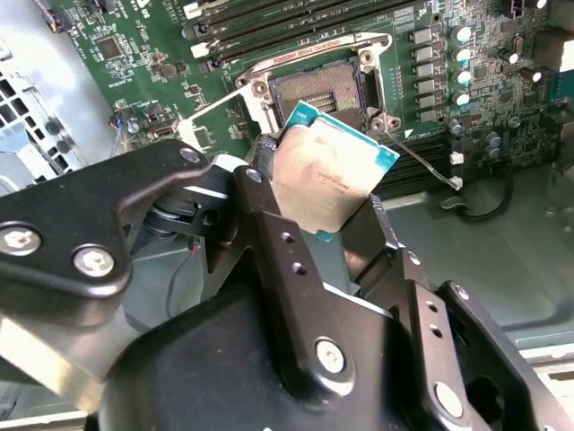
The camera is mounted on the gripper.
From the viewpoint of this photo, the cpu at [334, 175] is 144 mm away.
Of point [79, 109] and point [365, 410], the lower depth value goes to point [365, 410].
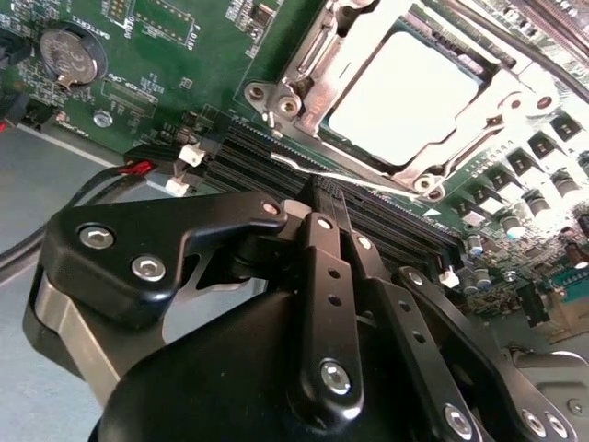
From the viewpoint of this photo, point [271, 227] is 110 mm away.
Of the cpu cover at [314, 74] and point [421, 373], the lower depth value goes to point [421, 373].
